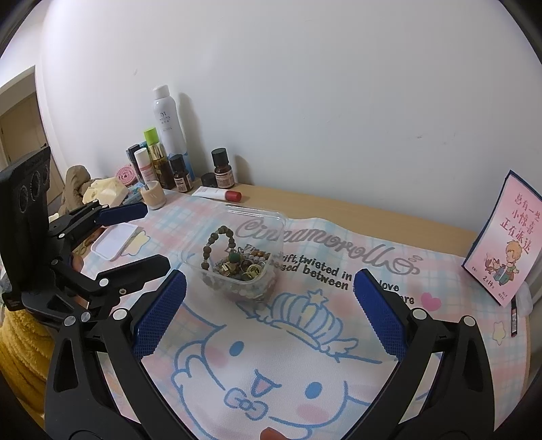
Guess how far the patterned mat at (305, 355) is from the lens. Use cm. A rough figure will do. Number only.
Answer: 17
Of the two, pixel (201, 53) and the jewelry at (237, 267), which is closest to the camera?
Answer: jewelry at (237, 267)
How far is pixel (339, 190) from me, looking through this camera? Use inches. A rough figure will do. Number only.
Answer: 14
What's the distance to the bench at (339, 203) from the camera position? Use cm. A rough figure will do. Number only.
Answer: 35
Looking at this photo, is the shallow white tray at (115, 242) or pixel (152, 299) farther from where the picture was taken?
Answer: shallow white tray at (115, 242)
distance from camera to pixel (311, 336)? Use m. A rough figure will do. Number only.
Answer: 0.18
